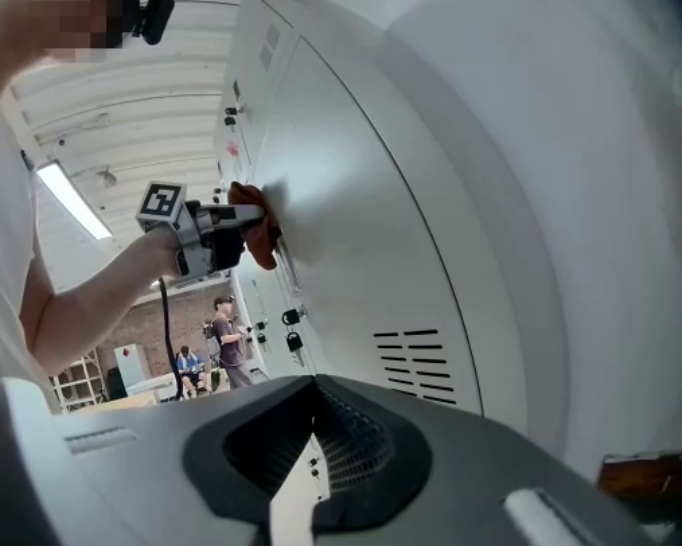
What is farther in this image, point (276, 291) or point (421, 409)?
point (276, 291)

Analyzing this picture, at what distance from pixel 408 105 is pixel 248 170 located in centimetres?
37.8

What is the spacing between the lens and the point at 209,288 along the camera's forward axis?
13.243 ft

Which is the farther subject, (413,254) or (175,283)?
(175,283)

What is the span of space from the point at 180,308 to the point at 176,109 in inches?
154.70

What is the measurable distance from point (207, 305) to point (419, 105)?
4906mm

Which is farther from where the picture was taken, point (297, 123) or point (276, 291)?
point (276, 291)

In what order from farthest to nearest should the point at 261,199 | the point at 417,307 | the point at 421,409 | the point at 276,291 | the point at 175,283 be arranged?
the point at 276,291, the point at 261,199, the point at 175,283, the point at 417,307, the point at 421,409

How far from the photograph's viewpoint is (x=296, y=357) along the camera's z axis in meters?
0.380

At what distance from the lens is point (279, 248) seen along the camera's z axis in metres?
0.321

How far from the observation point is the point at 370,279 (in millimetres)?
167

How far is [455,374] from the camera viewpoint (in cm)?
11.9

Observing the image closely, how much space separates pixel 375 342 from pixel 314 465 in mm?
589

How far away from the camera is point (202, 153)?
1.583 metres

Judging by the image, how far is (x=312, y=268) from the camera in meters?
0.242

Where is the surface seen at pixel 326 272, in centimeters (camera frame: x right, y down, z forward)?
(-1.6, -0.1, 22.1)

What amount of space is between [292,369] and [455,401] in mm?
383

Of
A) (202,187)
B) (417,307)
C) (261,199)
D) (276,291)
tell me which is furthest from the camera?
(202,187)

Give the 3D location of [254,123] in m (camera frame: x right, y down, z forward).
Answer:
(-0.145, -0.270, 0.294)

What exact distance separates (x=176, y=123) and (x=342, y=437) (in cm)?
218.3

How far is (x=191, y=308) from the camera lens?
3.672 meters

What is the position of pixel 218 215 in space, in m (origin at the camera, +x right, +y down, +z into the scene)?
(-0.179, -0.087, 0.263)

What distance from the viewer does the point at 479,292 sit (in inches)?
3.95
